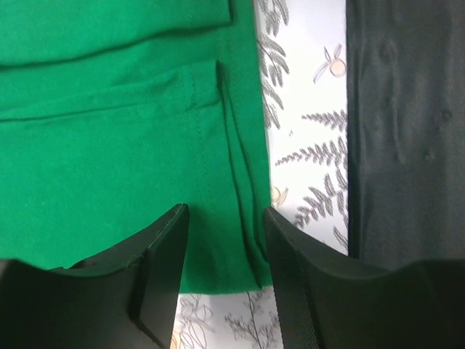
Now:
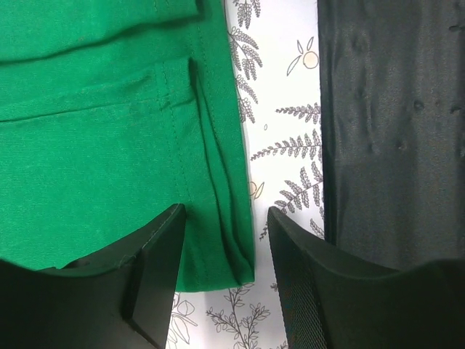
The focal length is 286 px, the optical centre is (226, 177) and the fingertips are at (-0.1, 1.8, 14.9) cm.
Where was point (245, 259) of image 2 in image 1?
[267, 263]
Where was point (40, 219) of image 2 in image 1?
[62, 216]
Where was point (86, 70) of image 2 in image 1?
[115, 71]
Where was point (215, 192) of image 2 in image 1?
[237, 195]
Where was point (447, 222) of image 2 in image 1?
out of view
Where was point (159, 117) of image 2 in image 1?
[184, 118]
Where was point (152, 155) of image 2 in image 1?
[175, 155]
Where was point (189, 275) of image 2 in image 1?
[211, 278]
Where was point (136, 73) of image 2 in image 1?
[164, 74]
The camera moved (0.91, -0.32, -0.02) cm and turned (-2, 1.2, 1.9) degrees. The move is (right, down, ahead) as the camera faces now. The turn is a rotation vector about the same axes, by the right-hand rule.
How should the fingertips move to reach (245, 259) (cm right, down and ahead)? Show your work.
Same point in image 1: (267, 263)
Lens distortion: small
With the camera's turn undone = (267, 263) rotated by (2, -1.2, -1.9) degrees = (263, 251)
Shift in x = 263 - 245 = 18 px
Pixels from centre = 263 - 226 = 37 px
Depth = (focal length · move right - pixels from centre · move ahead) / shift = (286 · 0.91 - 37 · (-0.02)) / 18 = (260.26 - (-0.74)) / 18 = 261 / 18 = 14.5 cm
Right of the camera = (x - centre x) · depth / focal length = (245 - 226) · 14.5 / 286 = 1.0 cm
Down from the camera = (y - centre y) · depth / focal length = (259 - 177) · 14.5 / 286 = 4.2 cm
Offset = (right, down, depth) - fingertips = (1.0, 4.2, 14.5) - (-0.1, 1.8, 14.9) = (1.1, 2.4, -0.4) cm
Between the fingers? maybe
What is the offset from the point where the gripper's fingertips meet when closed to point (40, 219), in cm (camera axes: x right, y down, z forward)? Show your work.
Same point in image 1: (62, 216)
Lens distortion: small
With the camera's turn undone = (62, 216) rotated by (2, -1.2, -1.9) degrees = (56, 212)
Shift in x = 56 - 40 = 16 px
Pixels from centre = 56 - 226 = -170 px
Depth = (focal length · move right - pixels from centre · move ahead) / shift = (286 · 0.91 - (-170) · (-0.02)) / 16 = (260.26 - 3.4) / 16 = 256.86 / 16 = 16.1 cm
Right of the camera = (x - centre x) · depth / focal length = (40 - 226) · 16.1 / 286 = -10.5 cm
Down from the camera = (y - centre y) · depth / focal length = (219 - 177) · 16.1 / 286 = 2.4 cm
Offset = (right, down, depth) - fingertips = (-10.5, 2.4, 16.1) - (-0.1, 1.8, 14.9) = (-10.4, 0.6, 1.2) cm
Between the fingers? no
